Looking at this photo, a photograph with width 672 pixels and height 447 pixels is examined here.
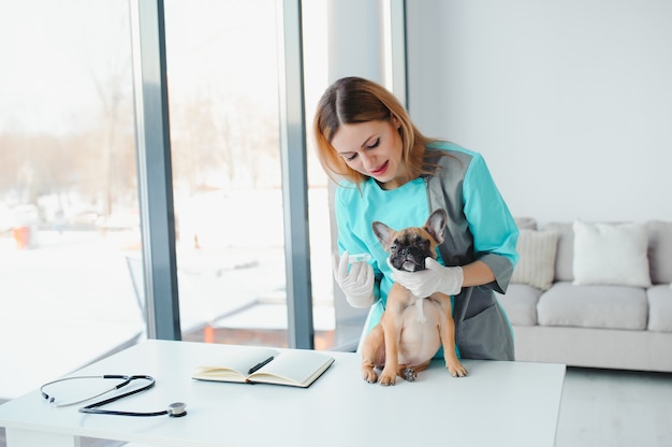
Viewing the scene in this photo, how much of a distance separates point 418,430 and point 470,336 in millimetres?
476

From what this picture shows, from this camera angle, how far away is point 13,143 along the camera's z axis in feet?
6.69

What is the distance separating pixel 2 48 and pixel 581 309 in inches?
126

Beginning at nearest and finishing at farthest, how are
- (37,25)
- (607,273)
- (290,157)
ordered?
(37,25), (290,157), (607,273)

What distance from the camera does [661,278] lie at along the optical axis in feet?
13.9

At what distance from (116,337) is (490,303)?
1436 millimetres

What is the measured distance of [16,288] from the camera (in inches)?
82.1

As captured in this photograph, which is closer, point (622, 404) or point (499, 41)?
point (622, 404)

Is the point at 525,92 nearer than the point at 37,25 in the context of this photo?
No

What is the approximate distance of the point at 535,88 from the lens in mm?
4789

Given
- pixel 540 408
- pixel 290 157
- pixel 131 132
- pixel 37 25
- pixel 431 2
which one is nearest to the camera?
pixel 540 408

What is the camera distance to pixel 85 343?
2359mm

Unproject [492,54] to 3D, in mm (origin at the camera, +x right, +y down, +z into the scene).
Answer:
(1130, -1223, 4883)

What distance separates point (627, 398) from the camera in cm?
353

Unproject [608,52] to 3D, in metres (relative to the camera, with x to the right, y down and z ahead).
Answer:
(1.85, -1.17, 4.59)

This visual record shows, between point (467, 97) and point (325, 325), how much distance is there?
2.07m

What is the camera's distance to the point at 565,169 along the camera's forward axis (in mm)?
4754

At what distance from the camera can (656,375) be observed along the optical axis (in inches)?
154

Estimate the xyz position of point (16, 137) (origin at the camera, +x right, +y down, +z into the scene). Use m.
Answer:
(-0.97, -0.26, 2.05)

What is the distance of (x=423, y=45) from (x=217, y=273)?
8.79 ft

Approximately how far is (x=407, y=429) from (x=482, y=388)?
280mm

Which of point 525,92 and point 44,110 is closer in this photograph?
point 44,110

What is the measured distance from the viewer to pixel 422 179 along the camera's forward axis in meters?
1.70
